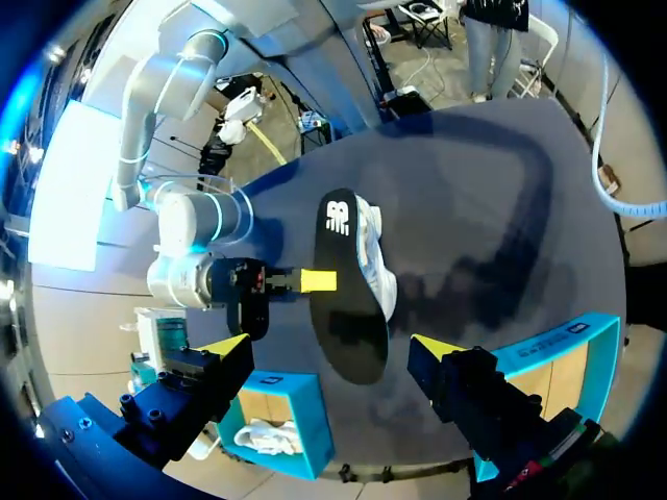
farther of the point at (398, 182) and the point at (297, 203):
The point at (297, 203).
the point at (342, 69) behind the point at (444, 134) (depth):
10.8 centimeters.
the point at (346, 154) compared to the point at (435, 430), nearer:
The point at (435, 430).
